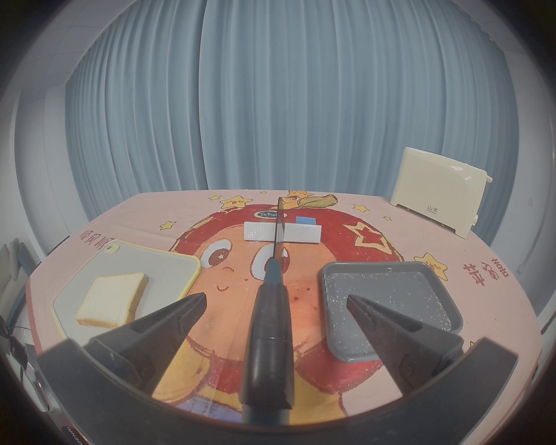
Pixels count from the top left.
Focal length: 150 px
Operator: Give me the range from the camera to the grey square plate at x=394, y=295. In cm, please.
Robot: about 12.5 cm
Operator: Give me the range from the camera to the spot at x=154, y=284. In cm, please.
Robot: about 14.2 cm
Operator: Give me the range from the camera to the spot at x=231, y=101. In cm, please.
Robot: about 68.8 cm
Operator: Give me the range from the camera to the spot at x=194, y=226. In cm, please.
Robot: about 26.7 cm
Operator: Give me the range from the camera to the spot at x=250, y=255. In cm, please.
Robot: about 19.9 cm
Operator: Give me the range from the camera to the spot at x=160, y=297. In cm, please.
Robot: about 12.8 cm
